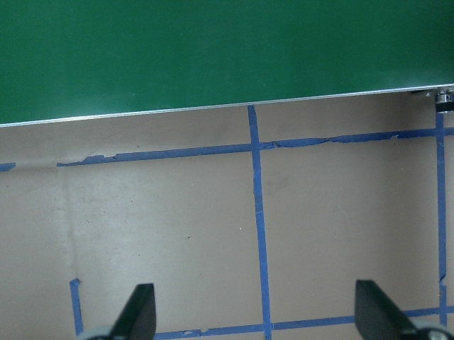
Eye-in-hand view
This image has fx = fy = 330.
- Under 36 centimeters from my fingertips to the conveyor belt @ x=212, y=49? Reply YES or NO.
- YES
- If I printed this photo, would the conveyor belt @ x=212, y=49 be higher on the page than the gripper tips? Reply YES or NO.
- YES
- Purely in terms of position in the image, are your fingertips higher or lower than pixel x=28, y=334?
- higher
